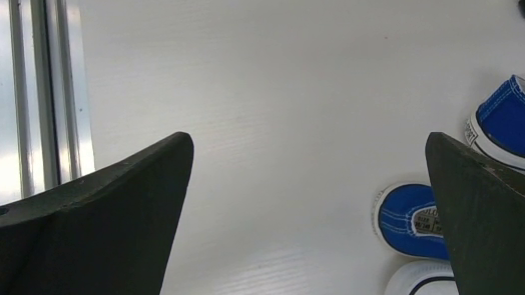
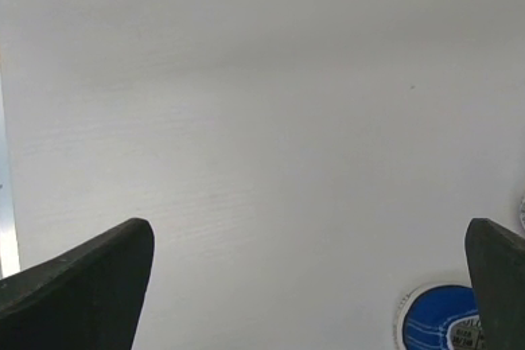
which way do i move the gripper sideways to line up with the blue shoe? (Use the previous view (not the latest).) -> right
